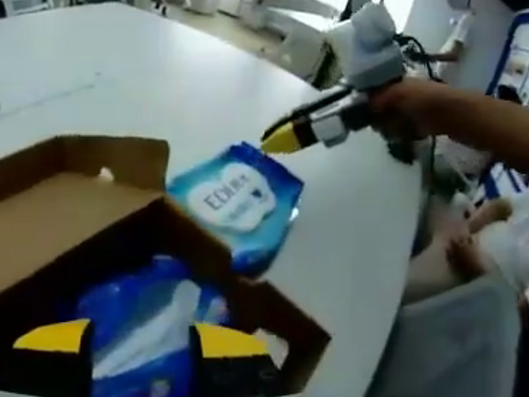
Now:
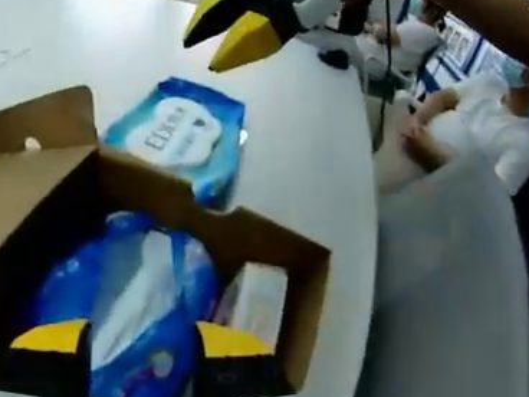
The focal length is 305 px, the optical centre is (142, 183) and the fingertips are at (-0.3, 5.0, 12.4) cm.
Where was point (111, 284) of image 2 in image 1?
[139, 313]
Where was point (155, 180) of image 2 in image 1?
[203, 238]
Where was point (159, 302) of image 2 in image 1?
[175, 339]
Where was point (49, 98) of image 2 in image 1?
[131, 141]
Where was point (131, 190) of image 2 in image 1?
[180, 240]
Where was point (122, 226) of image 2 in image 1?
[164, 268]
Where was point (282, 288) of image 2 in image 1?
[282, 357]
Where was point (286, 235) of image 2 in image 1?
[298, 314]
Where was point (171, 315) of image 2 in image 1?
[182, 353]
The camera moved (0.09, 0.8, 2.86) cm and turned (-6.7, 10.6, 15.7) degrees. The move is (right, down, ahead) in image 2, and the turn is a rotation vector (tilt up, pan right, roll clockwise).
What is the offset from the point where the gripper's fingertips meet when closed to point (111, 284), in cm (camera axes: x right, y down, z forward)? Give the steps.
Same point in image 1: (139, 313)
Lens distortion: small
Corrected for the turn = (139, 313) rotated by (6.7, -10.6, -15.7) degrees = (114, 278)
Parallax in y = 278 - 284 = -6 px, too small to triangulate
Depth by eye ≈ 16.4 cm
Right of the camera ≈ -1.8 cm
Down from the camera ≈ 5.6 cm
From the fingertips = (right, down, depth) - fingertips = (-1.8, 5.6, 16.4) - (-0.3, 5.0, 12.4) = (-1.5, 0.6, 4.0) cm
Between the fingers? no
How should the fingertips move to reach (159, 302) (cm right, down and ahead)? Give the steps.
Same point in image 1: (175, 339)
Lens distortion: too large to triangulate
Depth by eye ≈ 15.9 cm
Right of the camera ≈ 0.9 cm
Down from the camera ≈ 6.5 cm
From the fingertips = (right, down, depth) - fingertips = (0.9, 6.5, 15.9) - (-0.3, 5.0, 12.4) = (1.2, 1.5, 3.5) cm
Between the fingers? no
